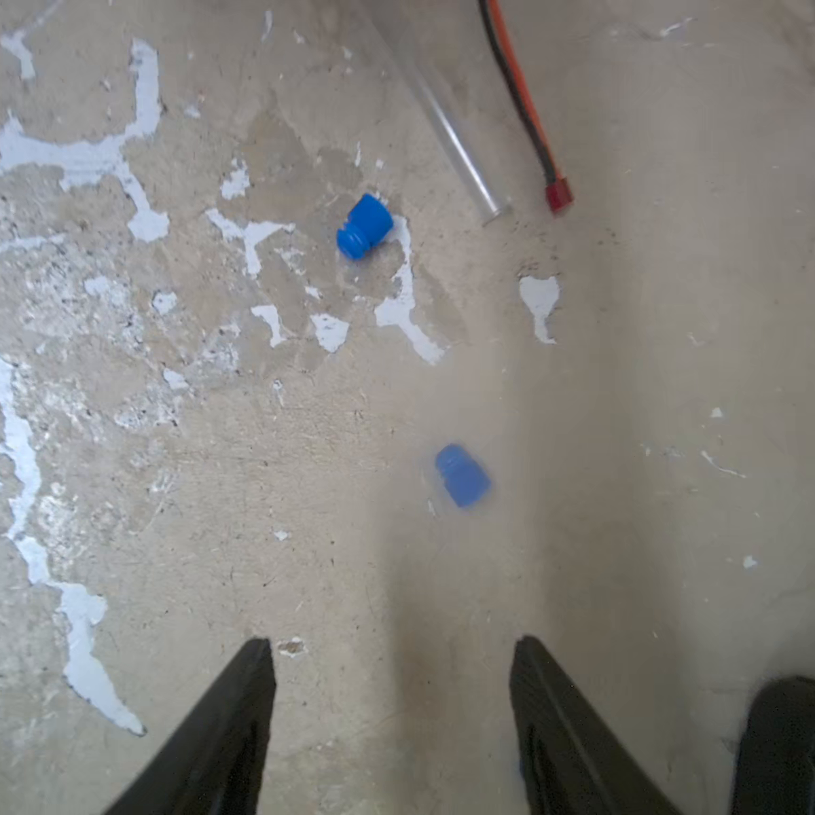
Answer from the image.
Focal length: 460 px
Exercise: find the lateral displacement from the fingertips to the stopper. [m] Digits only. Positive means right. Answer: 0.027
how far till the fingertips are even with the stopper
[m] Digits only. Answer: 0.088
